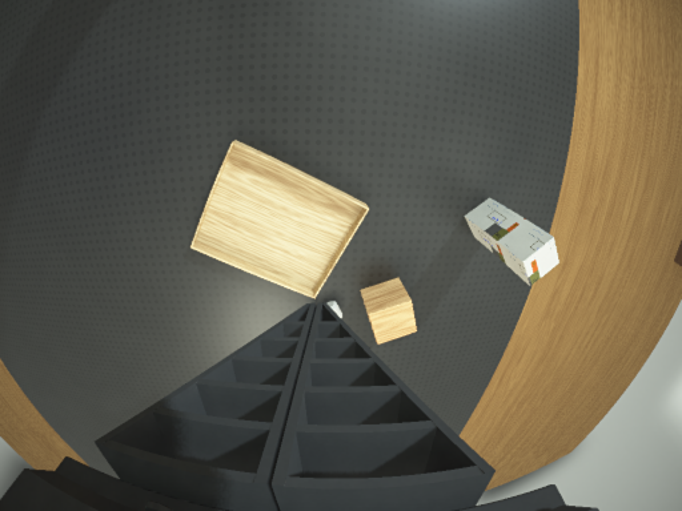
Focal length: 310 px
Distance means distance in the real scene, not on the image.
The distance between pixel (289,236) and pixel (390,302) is 13.1 cm.
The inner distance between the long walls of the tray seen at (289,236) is 11.6 cm.
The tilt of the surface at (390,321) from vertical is 90 degrees.
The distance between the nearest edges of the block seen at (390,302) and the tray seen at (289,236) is 5.0 cm.
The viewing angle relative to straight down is 28 degrees.
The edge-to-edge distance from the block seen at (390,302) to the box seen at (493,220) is 10.7 cm.
